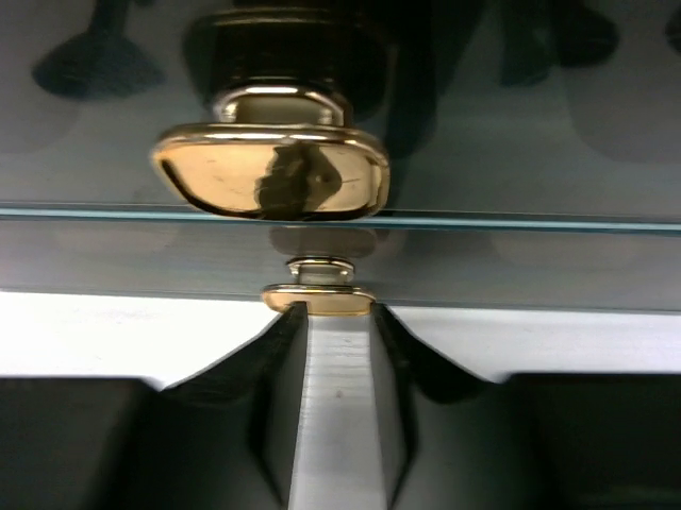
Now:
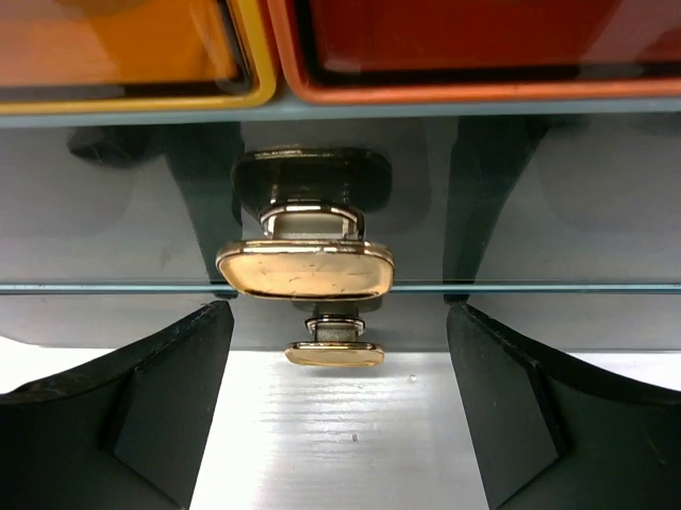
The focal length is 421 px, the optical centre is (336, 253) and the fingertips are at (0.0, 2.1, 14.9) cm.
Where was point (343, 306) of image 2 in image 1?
[329, 245]
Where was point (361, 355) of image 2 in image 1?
[348, 301]
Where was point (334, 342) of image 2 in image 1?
[318, 286]
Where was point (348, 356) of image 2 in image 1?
[334, 302]
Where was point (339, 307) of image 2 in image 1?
[326, 246]
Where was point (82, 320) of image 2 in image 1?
[43, 255]
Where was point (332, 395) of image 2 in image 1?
[317, 349]
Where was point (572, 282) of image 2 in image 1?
[600, 219]
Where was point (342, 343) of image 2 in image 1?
[326, 286]
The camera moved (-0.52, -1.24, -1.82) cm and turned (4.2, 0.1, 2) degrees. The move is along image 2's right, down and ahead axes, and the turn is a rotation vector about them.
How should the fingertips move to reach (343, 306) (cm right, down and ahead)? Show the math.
In image 1: (329, 245)
Lens distortion: small
Corrected for the turn = (329, 245) rotated by (-4.2, -0.1, -2) degrees = (329, 276)
Disparity in y = 276 - 306 = -30 px
Pixels from centre = 276 - 253 = 23 px
Depth = (focal length · move down - pixels from centre · move ahead) / disparity = (421 · (-1.24) - 23 · (-1.82)) / (-30) = (-522.04 - (-41.86)) / (-30) = -480.18 / (-30) = 16.0 cm
Right of the camera = (x - centre x) · depth / focal length = (343 - 336) · 16.0 / 421 = 0.3 cm
Down from the camera = (y - centre y) · depth / focal length = (306 - 253) · 16.0 / 421 = 2.0 cm
Offset = (right, down, depth) - fingertips = (0.3, 2.0, 16.0) - (0.0, 2.1, 14.9) = (0.3, -0.1, 1.1) cm
Would closing now pinch that exact spot? maybe
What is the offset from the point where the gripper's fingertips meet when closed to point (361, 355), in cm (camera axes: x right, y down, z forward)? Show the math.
In image 1: (348, 301)
Lens distortion: small
Corrected for the turn = (348, 301) rotated by (-4.2, -0.1, -2) degrees = (350, 332)
Disparity in y = 332 - 355 = -23 px
Pixels from centre = 332 - 253 = 79 px
Depth = (focal length · move down - pixels from centre · move ahead) / disparity = (421 · (-1.24) - 79 · (-1.82)) / (-23) = (-522.04 - (-143.78)) / (-23) = -378.26 / (-23) = 16.4 cm
Right of the camera = (x - centre x) · depth / focal length = (361 - 336) · 16.4 / 421 = 1.0 cm
Down from the camera = (y - centre y) · depth / focal length = (355 - 253) · 16.4 / 421 = 4.0 cm
Offset = (right, down, depth) - fingertips = (1.0, 4.0, 16.4) - (0.0, 2.1, 14.9) = (1.0, 1.9, 1.5) cm
Would closing now pinch that exact spot? no
